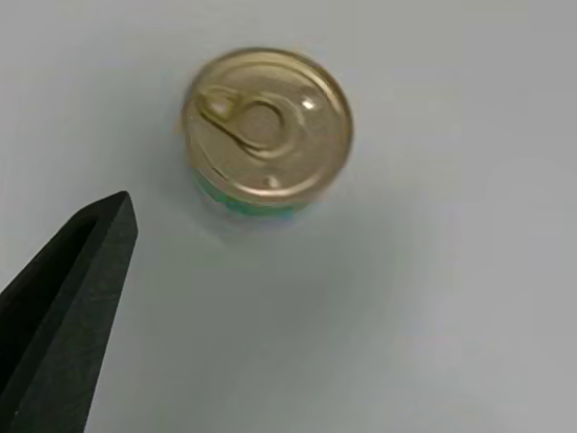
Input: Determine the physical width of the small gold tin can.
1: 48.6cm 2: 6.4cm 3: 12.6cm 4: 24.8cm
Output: 2
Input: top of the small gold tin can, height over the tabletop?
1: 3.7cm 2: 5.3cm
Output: 1
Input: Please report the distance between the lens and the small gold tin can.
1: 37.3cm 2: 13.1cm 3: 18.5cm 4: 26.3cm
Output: 4
